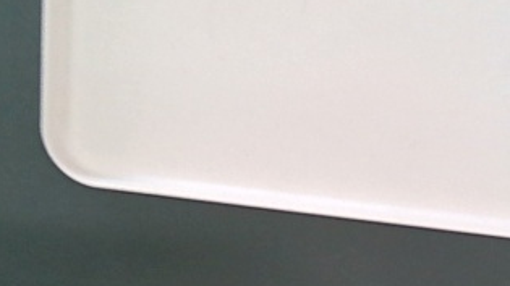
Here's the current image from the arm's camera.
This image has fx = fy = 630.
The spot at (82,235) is 0.0 cm above the table.
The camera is 38.7 cm above the table.
